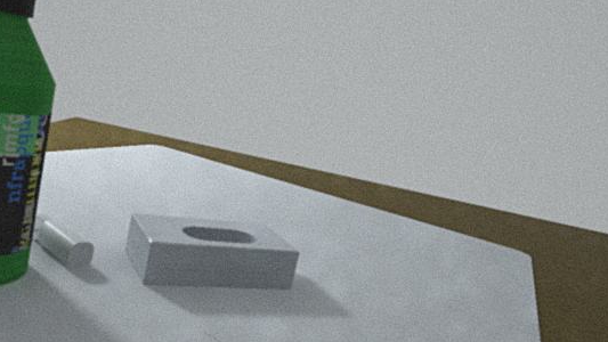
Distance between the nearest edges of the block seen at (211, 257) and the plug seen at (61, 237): 2 centimetres
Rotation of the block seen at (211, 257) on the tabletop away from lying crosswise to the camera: 28°
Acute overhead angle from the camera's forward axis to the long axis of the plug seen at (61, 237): 51°
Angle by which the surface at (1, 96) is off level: 90°
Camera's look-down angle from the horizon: 9°
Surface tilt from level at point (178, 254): 90°
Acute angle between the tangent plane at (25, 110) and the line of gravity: 1°
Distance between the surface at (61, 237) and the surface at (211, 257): 8 centimetres
